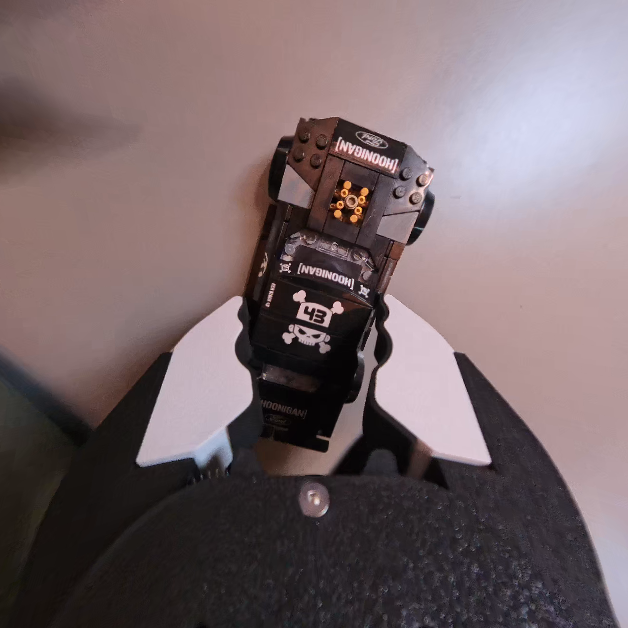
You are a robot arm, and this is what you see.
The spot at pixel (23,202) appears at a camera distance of 14.3cm.
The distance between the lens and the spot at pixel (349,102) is 13.7cm.
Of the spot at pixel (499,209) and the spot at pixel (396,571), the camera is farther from the spot at pixel (499,209).
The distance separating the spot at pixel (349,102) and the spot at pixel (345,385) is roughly 14.6cm.
